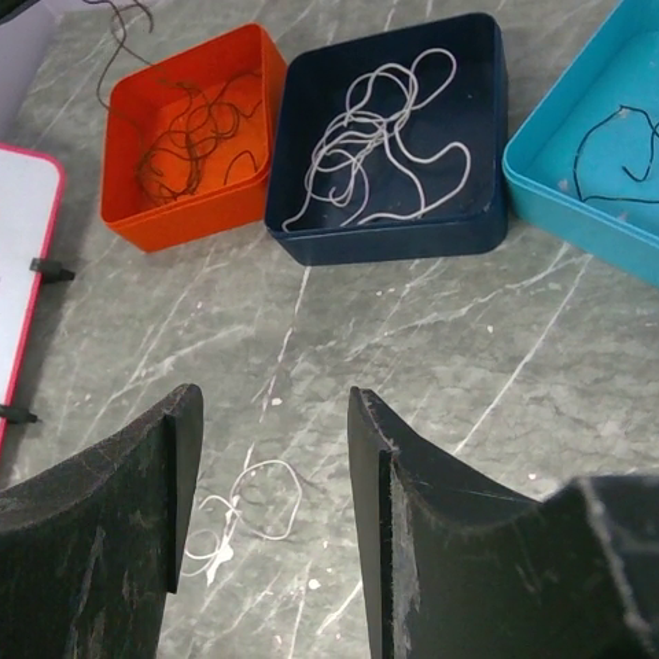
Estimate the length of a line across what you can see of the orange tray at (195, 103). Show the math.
Physical size ~ 20.6 cm
Edge pixels: (176, 243), (203, 43)
Apparent size = sqrt((203 - 176)**2 + (243 - 43)**2) = 202 px
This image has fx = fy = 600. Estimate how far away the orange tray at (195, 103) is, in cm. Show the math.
Distance = focal length * physical size / apparent size = 600 * 20.6 / 202 = 61.2 cm
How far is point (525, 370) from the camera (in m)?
0.418
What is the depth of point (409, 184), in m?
0.502
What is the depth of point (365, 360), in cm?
47.1
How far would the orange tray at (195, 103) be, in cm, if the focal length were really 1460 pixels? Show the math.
Distance = focal length * physical size / apparent size = 1460 * 20.6 / 202 = 148.9 cm
